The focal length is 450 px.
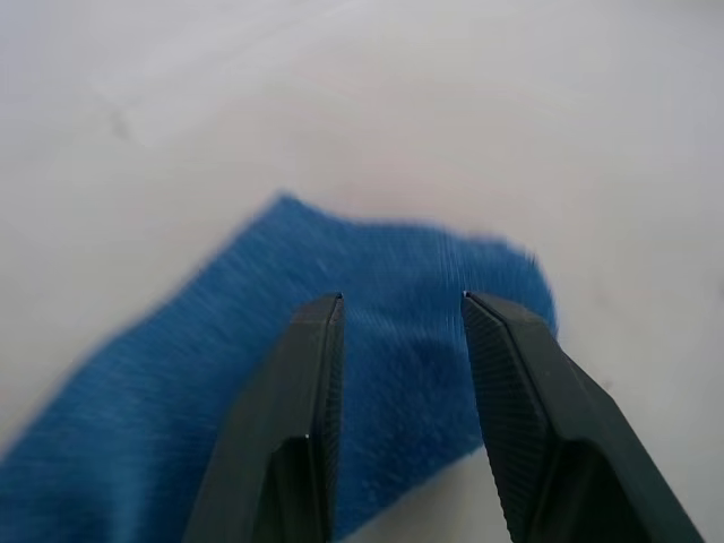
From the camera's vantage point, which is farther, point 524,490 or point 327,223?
point 327,223

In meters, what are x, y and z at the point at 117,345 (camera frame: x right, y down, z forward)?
(-0.052, 0.016, 0.094)

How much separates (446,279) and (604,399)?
0.200 ft

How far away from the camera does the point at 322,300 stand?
0.300 ft

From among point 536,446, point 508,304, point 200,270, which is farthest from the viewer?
point 200,270

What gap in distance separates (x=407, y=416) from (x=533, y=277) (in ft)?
0.154

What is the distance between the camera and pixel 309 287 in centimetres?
11.8

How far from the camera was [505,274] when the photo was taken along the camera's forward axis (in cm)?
11.5

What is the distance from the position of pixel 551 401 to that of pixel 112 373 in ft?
0.291

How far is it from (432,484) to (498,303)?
36 millimetres

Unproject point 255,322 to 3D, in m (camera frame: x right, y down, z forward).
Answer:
(-0.026, 0.013, 0.111)

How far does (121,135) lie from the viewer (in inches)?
6.10

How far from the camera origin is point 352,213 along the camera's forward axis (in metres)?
0.121

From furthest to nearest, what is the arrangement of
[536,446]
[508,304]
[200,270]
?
[200,270] > [508,304] > [536,446]

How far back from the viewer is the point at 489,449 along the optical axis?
80 mm

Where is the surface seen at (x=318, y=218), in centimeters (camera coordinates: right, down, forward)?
(-1.2, -1.4, 12.0)

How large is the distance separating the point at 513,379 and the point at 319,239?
0.064 m

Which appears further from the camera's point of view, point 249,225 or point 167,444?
point 249,225

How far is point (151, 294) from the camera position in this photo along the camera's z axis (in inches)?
4.06

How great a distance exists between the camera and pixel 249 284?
11.7 cm

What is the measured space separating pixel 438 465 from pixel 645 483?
38 millimetres

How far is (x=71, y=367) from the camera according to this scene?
9.0 cm

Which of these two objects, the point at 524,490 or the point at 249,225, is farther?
the point at 249,225
